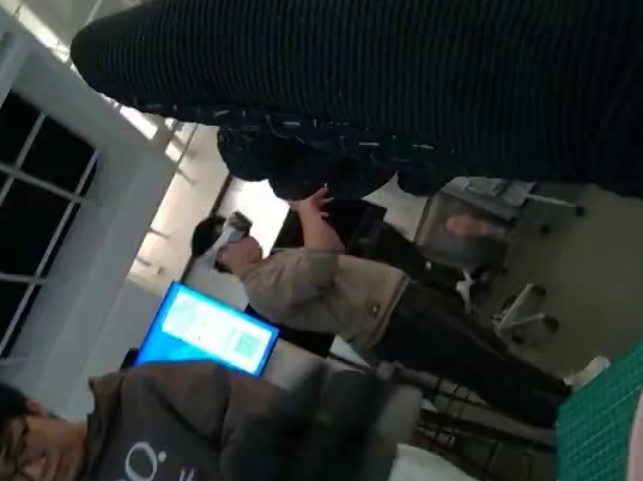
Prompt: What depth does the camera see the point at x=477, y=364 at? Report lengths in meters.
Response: Its depth is about 1.65 m.

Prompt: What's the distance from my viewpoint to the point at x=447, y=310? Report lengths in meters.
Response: Roughly 1.71 m from the viewpoint.

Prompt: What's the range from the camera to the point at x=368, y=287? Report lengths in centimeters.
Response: About 165 cm from the camera.

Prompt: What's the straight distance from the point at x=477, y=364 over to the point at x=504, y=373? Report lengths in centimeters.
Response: It comes to 10 cm.

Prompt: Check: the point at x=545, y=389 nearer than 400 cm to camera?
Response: Yes.

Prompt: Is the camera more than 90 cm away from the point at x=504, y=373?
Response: Yes.

